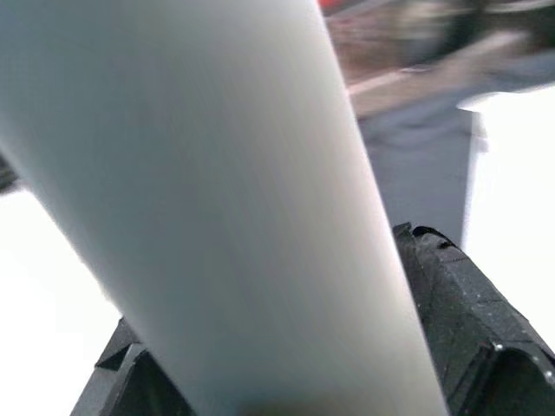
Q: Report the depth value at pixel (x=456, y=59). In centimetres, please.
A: Close to 84.6 centimetres.
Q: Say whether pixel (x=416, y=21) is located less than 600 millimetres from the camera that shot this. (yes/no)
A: No
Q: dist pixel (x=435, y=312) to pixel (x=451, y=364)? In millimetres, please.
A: It's about 10 millimetres.
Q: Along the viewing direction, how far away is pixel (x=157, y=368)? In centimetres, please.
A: Roughly 6.2 centimetres.
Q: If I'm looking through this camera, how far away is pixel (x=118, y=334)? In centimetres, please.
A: Depth: 6.7 centimetres.
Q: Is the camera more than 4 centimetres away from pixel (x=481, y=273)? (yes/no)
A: Yes
